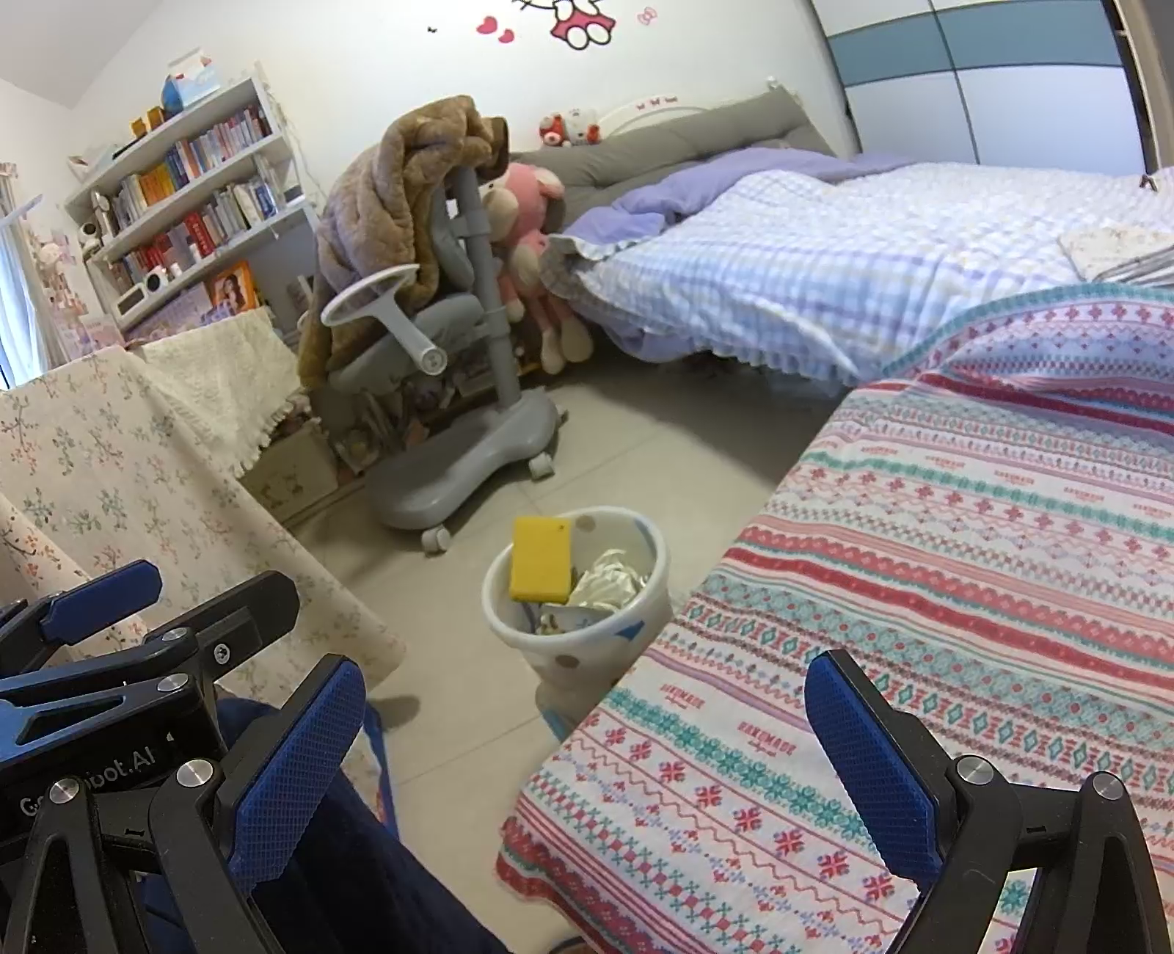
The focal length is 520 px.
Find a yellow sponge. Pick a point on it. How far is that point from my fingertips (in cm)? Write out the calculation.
Where the fingertips would meet: at (590, 636), depth: about 12.9 cm
Yellow sponge: at (540, 564), depth: about 52.0 cm
Forward = object depth - fingertip depth = 52.0 - 12.9 = 39.1 cm
Right of the fingertips: about -4.7 cm
Down from the fingertips: about 3.6 cm
Straight-line distance = sqrt(forward^2 + right^2 + down^2) = sqrt(39.1^2 + (-4.7)^2 + 3.6^2) = 39.5 cm
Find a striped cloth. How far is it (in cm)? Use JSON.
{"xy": [976, 525], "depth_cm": 32.5}
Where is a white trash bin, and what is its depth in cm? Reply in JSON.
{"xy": [580, 664], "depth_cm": 44.9}
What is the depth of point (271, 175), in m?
1.221
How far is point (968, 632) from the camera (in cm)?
26.2
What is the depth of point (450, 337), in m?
1.164
